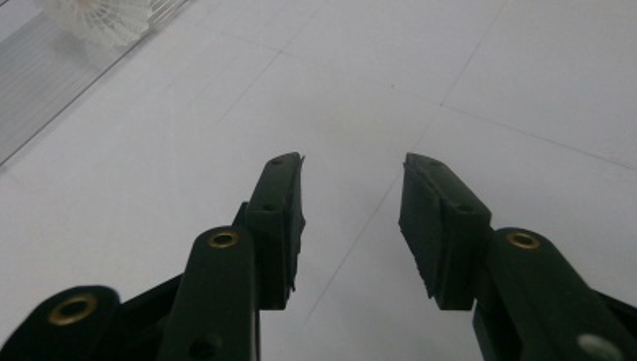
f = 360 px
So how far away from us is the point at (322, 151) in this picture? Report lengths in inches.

about 8 in

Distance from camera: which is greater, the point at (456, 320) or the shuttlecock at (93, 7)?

the shuttlecock at (93, 7)

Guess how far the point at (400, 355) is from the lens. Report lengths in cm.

about 14 cm

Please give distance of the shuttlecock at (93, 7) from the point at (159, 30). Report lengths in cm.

about 6 cm

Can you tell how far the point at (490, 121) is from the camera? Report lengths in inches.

about 7 in

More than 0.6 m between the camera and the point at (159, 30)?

no

